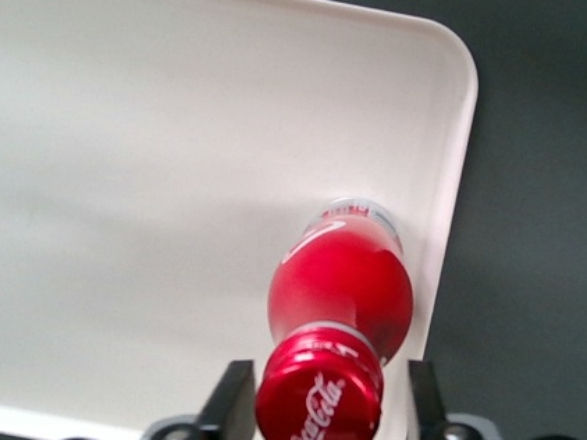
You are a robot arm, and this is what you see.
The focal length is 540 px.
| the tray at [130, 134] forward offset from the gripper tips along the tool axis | 14 centimeters |
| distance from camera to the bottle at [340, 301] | 17 centimeters |
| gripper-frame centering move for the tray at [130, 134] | Left: 11 centimeters; up: 7 centimeters |
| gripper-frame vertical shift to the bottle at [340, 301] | Up: 2 centimeters |
